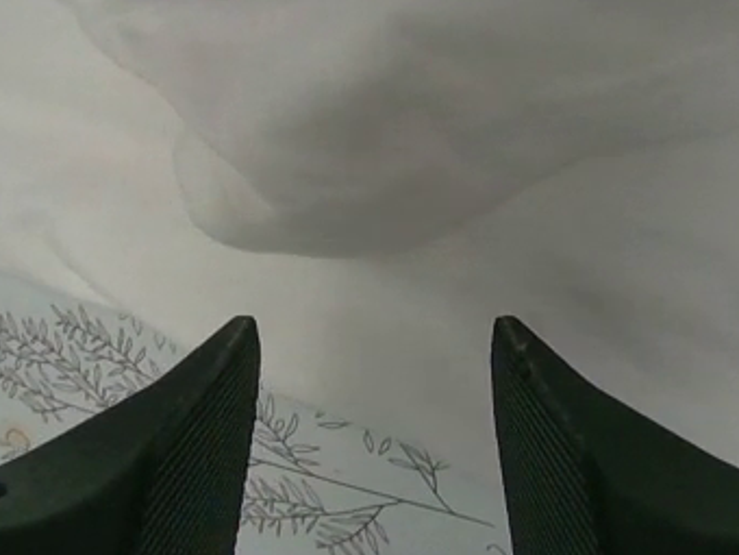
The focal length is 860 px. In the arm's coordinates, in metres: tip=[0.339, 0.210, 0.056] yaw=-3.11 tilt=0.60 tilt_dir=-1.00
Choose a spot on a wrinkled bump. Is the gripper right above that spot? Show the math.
Wrinkled bump: at (340, 151)
Going straight down, the gripper lands at: (443, 244)
Offset right in the picture ≈ -0.022 m
Offset up in the picture ≈ 0.020 m
Picture right, in the arm's axes = (cos(yaw), sin(yaw)) = (cos(-3.11), sin(-3.11)) = (-1.000, -0.032)
Picture up, in the arm's axes = (-sin(yaw), cos(yaw)) = (0.032, -1.000)
Move = offset right * picture right + offset up * picture up = -0.022 * (-1.000, -0.032) + 0.020 * (0.032, -1.000) = (0.023, -0.019) m
Target = tip + move = (0.339, 0.210) + (0.023, -0.019) = (0.362, 0.191) m
Length of the move = sqrt(0.023^2 + (-0.019)^2) = 0.030 m
Lined up (within 0.02 m)? 0.030 >= 0.02, so no
